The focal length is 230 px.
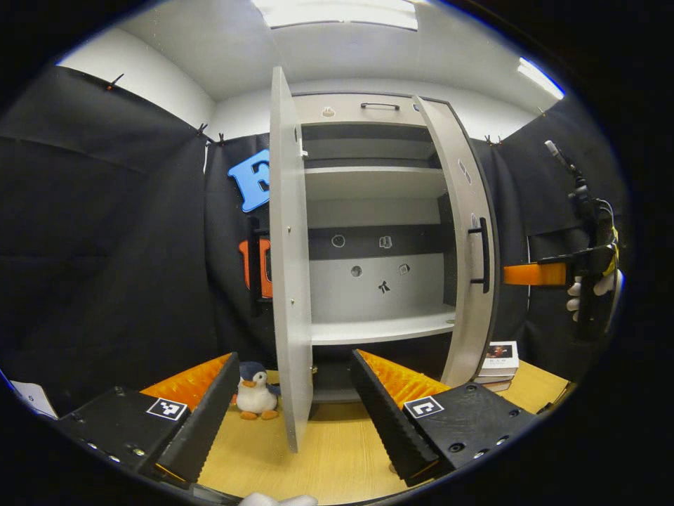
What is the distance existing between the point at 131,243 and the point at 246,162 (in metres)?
0.772

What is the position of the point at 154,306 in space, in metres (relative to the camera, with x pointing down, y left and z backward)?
(0.240, 0.688, -0.630)

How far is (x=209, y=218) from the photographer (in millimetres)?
1003

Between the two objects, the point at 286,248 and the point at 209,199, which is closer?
the point at 286,248

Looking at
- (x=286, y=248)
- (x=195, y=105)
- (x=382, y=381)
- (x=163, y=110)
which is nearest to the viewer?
(x=382, y=381)

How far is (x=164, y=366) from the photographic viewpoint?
1.978 ft

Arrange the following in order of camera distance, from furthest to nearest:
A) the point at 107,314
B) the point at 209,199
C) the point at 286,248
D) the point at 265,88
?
1. the point at 265,88
2. the point at 209,199
3. the point at 107,314
4. the point at 286,248

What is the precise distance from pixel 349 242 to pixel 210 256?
71.6 cm

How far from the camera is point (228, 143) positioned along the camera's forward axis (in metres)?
1.063

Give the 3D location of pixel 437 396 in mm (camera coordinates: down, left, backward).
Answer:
(72, -50, -75)

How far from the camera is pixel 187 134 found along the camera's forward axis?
0.801 metres

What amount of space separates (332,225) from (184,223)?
682 millimetres

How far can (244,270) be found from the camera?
1.019m

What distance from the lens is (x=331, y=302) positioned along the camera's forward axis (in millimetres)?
738

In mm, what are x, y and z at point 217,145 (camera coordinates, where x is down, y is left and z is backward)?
(-734, 666, -1049)

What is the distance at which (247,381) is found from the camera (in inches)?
21.48

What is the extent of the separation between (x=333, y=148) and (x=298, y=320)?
0.609 metres

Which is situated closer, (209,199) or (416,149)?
(416,149)

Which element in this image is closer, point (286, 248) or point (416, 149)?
point (286, 248)

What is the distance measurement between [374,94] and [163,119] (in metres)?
0.891

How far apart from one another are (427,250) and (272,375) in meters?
0.891

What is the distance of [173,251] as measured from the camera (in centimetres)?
76.4

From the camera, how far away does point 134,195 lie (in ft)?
1.817
